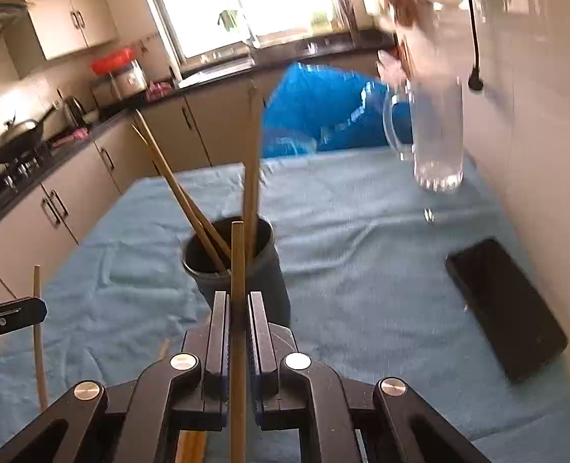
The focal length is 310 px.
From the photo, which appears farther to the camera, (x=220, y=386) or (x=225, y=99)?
(x=225, y=99)

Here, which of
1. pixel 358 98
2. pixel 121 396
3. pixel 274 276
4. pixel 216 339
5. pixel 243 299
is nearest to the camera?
pixel 121 396

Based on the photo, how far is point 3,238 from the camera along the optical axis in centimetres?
74.2

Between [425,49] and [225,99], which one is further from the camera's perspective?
[225,99]

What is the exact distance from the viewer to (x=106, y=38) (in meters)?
1.531

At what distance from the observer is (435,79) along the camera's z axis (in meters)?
0.358

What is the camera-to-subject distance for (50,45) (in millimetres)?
1084

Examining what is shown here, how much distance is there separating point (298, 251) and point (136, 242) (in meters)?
0.268

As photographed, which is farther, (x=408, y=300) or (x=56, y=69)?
(x=56, y=69)

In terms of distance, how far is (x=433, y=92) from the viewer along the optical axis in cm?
33.5

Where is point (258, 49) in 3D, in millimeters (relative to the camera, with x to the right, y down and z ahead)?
(-106, -947, 1419)

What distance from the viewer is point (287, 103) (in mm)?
742

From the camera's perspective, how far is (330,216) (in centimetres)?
41.7

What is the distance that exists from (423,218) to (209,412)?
37.0cm

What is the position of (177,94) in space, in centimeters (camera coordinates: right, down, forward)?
(-53.2, -70.7, 140.5)

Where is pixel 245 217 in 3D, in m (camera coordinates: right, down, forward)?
(-0.034, -0.012, 0.267)

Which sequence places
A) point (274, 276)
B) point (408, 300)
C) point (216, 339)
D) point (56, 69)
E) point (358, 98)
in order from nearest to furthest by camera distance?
1. point (216, 339)
2. point (274, 276)
3. point (408, 300)
4. point (358, 98)
5. point (56, 69)

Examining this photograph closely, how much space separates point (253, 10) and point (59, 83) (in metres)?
1.378

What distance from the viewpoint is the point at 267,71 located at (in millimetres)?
1312

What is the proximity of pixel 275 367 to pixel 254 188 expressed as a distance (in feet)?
0.659

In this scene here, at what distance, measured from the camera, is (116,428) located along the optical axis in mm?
58

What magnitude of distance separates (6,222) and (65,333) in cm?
82.5

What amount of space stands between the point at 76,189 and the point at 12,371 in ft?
3.501
